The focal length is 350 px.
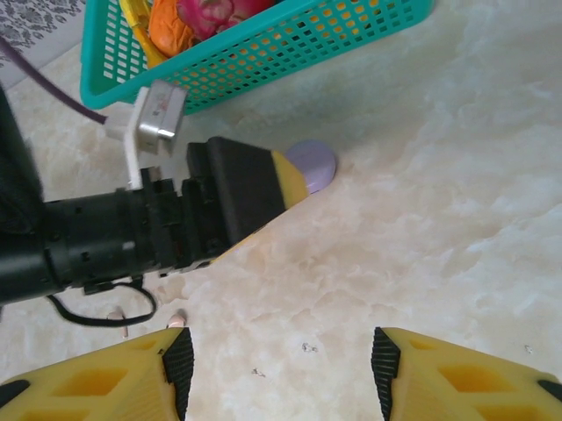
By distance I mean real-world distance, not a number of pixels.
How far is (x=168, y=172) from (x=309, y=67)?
0.650ft

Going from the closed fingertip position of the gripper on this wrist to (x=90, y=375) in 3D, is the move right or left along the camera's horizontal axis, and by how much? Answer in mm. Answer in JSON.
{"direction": "left", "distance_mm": 39}

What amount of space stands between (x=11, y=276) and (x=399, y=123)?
11.16 inches

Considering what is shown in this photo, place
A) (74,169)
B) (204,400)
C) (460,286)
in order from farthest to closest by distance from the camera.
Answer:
(74,169) > (204,400) > (460,286)

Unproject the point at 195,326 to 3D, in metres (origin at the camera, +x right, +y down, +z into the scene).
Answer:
(-0.085, 0.111, 0.341)

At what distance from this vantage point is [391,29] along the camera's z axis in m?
0.291

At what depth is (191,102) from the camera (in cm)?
36.8

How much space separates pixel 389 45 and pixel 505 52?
9.1 centimetres

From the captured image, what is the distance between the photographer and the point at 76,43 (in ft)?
1.878

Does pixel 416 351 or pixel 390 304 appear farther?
pixel 390 304

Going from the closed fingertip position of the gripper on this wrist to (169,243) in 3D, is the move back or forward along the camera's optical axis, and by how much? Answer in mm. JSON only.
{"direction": "forward", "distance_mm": 89}

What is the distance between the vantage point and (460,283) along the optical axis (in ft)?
0.792

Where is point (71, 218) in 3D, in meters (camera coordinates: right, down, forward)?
(-0.113, 0.002, 0.185)

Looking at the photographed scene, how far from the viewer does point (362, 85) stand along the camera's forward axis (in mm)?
309

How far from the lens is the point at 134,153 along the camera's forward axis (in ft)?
0.699

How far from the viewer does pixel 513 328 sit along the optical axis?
0.729 feet

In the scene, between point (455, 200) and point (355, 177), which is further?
point (355, 177)

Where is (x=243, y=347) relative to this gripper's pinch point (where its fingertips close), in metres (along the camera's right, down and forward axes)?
(-0.035, 0.085, 0.218)

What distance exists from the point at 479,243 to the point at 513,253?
21 mm

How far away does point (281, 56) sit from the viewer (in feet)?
0.998

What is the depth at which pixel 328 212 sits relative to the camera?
30.0 cm

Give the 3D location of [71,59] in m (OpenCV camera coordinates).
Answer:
(-0.351, -0.260, 0.572)

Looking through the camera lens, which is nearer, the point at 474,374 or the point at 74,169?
the point at 474,374

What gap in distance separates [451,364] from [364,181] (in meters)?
0.231

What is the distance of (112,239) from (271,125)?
208mm

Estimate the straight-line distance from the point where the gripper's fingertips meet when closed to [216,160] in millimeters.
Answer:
115

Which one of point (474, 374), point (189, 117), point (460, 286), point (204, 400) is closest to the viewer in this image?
point (474, 374)
